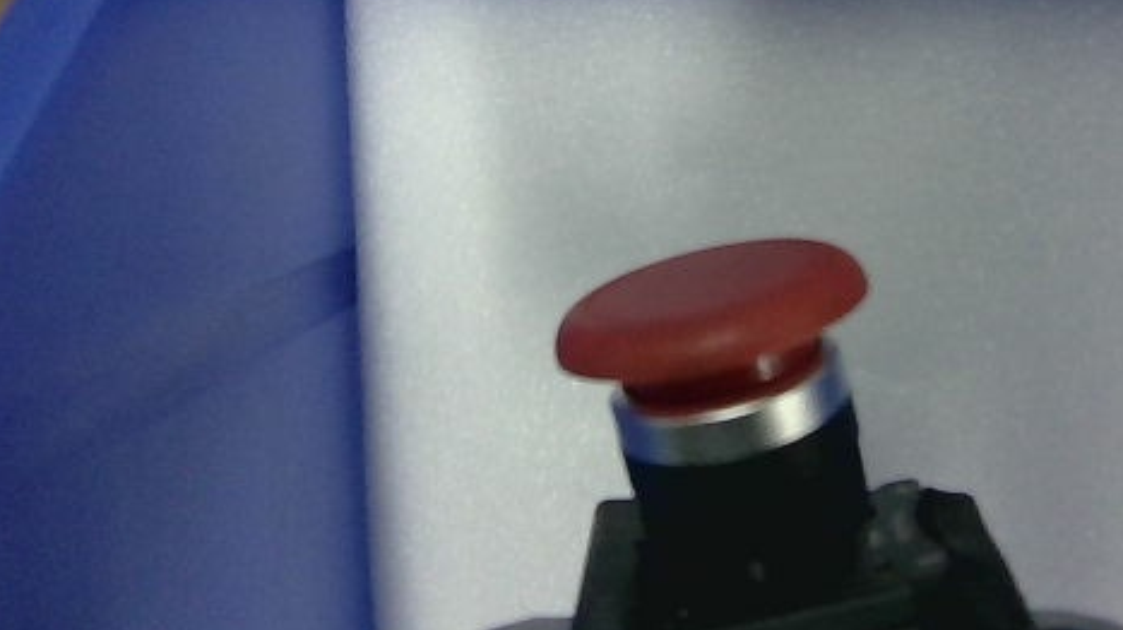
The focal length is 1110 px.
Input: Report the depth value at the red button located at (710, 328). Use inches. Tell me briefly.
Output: About 4.9in from the camera.
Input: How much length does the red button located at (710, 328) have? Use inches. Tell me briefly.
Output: I make the red button located at (710, 328) about 1.5in.
